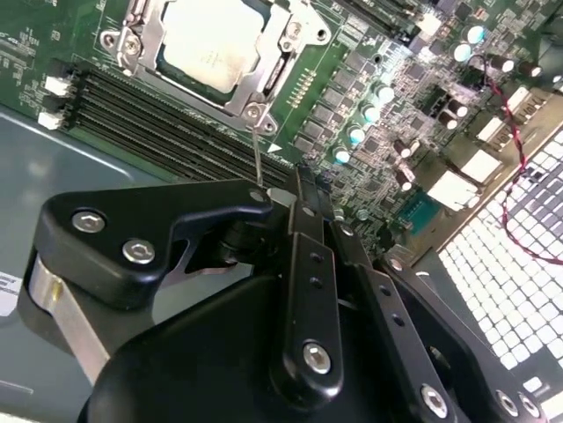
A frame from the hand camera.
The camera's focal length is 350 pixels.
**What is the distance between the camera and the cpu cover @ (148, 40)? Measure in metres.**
About 0.173 m

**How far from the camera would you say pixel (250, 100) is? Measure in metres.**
About 0.190 m

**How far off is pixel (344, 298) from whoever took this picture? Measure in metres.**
About 0.099 m

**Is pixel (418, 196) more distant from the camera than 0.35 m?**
No

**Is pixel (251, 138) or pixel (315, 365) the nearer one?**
Pixel (315, 365)

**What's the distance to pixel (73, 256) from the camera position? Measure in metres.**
About 0.066 m

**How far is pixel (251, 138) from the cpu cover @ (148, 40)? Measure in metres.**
About 0.073 m

